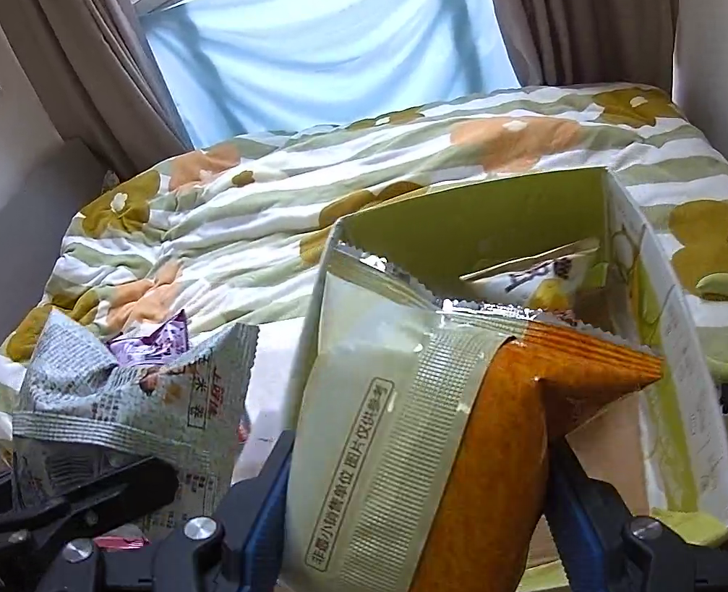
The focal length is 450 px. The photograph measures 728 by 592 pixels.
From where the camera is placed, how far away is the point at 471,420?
0.081 metres

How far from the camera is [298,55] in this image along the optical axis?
146.5cm

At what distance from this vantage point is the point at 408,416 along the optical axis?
8.6 cm

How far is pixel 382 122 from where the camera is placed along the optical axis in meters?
1.310

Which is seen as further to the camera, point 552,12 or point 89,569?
point 552,12

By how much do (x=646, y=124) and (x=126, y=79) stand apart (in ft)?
5.506

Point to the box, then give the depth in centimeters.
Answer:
[671, 341], 24.0 centimeters

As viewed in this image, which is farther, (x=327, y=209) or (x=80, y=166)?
(x=80, y=166)

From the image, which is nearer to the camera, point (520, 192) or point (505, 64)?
point (520, 192)

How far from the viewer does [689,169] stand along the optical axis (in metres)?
0.724

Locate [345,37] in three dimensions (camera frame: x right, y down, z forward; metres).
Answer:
(-0.093, -0.928, 1.407)

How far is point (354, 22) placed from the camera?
1.362 m

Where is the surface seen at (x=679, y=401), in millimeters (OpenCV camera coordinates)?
(200, 65, 224)

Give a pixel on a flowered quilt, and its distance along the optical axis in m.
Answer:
(418, 160), 1.026 m

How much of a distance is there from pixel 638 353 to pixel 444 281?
0.364 metres

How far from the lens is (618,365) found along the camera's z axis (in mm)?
83

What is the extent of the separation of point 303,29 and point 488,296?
57.60 inches

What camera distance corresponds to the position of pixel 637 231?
0.978 feet

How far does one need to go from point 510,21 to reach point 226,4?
1.004m
